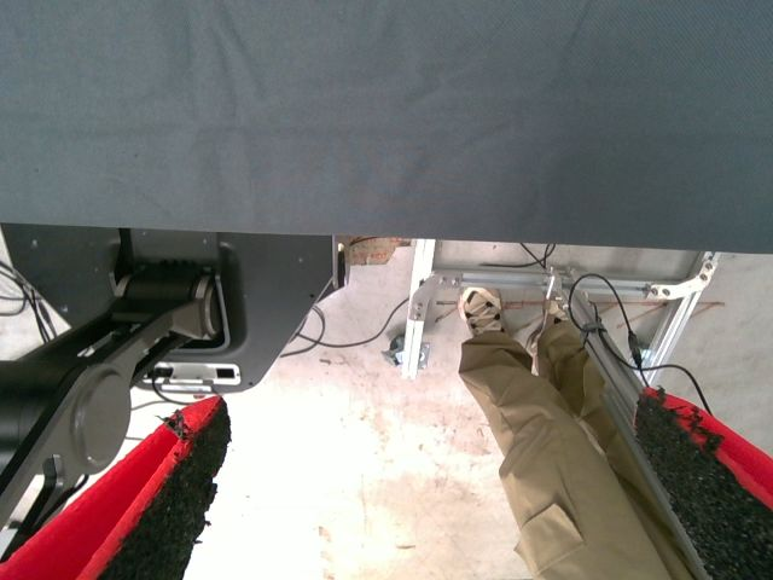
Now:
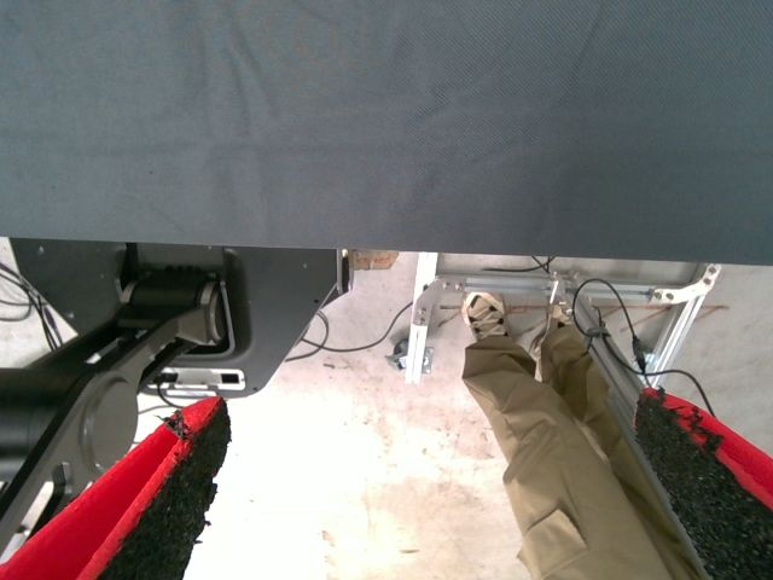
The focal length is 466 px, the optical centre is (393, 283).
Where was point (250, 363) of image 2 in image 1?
[245, 358]
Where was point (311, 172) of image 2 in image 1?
[299, 155]
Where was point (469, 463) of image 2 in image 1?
[465, 459]
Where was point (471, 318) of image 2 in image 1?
[468, 313]
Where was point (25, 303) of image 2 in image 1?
[20, 298]
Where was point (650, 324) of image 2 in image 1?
[646, 320]
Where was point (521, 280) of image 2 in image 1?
[517, 276]
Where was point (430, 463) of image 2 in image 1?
[426, 459]
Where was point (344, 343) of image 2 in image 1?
[341, 339]
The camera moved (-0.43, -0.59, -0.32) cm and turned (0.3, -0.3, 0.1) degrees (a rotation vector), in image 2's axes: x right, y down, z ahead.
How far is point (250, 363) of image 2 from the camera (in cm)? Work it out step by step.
Same point in image 1: (245, 358)
Lens distortion: small
Corrected for the turn = (245, 358) rotated by (-0.3, 0.3, -0.1) degrees = (248, 361)
Parallax in x = 248 − 250 = -2 px, too small to triangulate
Estimated depth ≈ 105.2 cm
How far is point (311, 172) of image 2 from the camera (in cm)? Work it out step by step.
Same point in image 1: (299, 155)
Lens distortion: small
Corrected for the turn = (299, 155) rotated by (-0.3, 0.3, -0.1) degrees = (301, 158)
Parallax in y = 158 − 172 = -14 px
Pixels from centre = 158 − 283 = -125 px
Depth = (focal length × move down − pixels from centre × move ahead) / parallax = (466 × (-0.59) − (-125) × (-0.32)) / (-14) = (-274.94 − 40) / (-14) = -314.94 / (-14) = 22.5 cm
